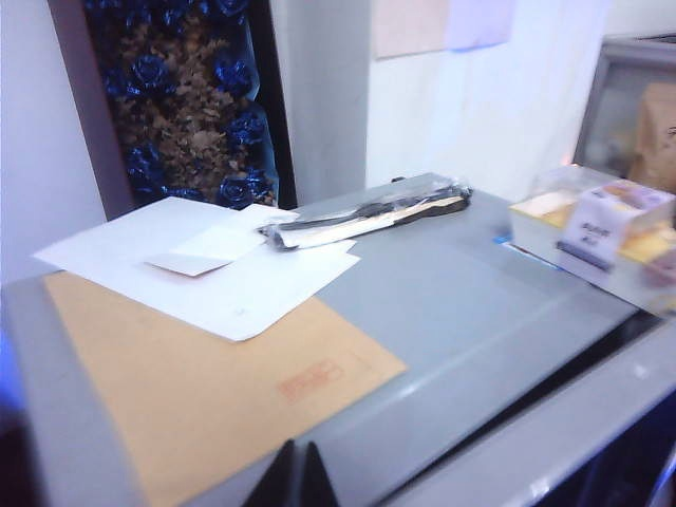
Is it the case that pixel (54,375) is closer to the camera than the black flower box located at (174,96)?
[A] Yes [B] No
A
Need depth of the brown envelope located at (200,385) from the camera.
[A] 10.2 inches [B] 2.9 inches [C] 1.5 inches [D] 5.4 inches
A
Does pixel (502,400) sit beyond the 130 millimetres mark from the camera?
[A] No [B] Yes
B
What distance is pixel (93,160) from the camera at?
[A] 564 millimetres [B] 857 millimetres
A
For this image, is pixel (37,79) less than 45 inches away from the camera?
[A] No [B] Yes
B
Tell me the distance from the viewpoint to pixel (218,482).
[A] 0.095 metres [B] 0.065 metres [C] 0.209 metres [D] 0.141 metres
C
